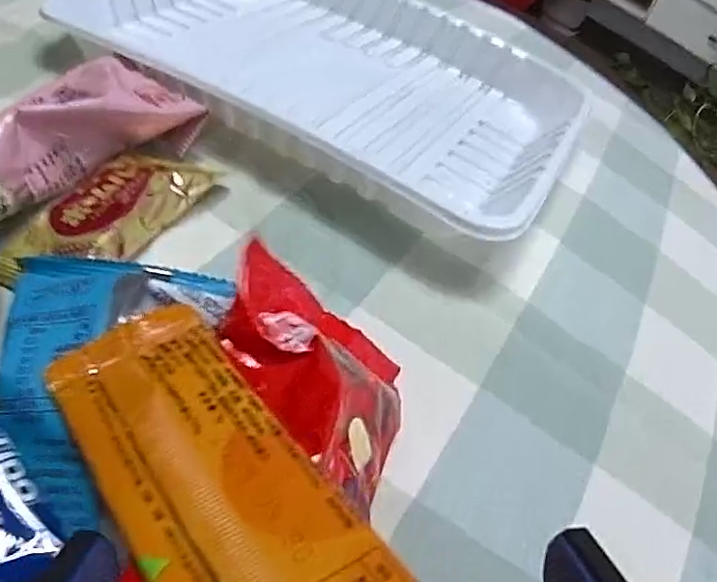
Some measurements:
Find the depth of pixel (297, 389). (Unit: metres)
Roughly 0.144 m.
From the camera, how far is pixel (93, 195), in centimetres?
20.0 cm, roughly.
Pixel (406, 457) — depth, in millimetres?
184 mm, roughly.
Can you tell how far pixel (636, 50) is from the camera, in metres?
It's about 1.883 m away.
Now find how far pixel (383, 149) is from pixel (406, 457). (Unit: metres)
Around 0.161 m.
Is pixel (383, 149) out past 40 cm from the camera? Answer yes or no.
No
